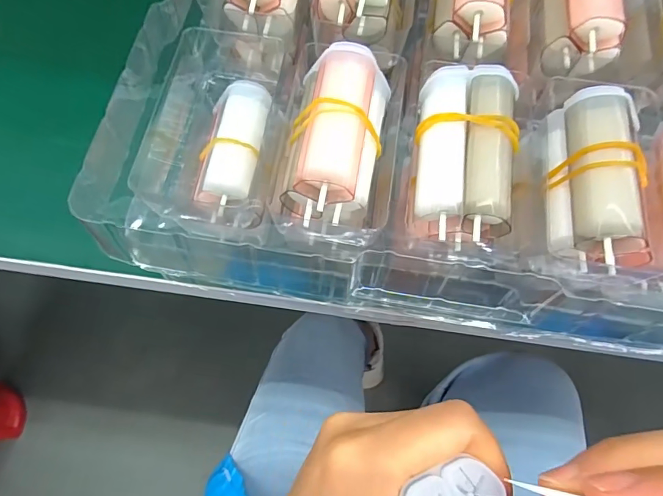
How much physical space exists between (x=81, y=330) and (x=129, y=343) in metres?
0.101

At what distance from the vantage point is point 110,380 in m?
0.898

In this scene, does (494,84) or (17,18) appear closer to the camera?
(494,84)

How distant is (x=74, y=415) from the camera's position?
857mm

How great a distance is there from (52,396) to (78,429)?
0.084 m

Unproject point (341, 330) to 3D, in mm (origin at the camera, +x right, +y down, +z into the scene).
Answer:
(12, 102, 535)

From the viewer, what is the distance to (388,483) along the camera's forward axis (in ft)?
0.438

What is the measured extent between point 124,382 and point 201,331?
0.186m

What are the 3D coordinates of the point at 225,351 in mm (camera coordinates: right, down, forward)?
(-235, 231, 957)

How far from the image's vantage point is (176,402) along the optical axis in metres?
0.921

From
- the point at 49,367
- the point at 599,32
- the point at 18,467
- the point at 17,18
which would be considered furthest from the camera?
the point at 49,367

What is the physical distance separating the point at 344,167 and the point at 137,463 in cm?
93.4

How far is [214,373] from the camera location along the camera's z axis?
949 mm

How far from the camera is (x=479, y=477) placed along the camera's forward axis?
13.9 cm

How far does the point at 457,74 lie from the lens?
0.179 meters

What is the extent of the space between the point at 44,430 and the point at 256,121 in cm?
90.2

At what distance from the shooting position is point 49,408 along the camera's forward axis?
0.845 m

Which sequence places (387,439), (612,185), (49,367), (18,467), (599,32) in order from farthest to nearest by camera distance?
(49,367)
(18,467)
(599,32)
(612,185)
(387,439)

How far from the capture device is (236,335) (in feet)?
3.161

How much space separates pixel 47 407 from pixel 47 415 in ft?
0.049

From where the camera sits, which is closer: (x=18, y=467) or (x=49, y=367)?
(x=18, y=467)

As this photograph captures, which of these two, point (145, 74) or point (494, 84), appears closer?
point (494, 84)

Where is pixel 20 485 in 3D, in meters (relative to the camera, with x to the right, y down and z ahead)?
(-0.576, 0.440, 0.781)
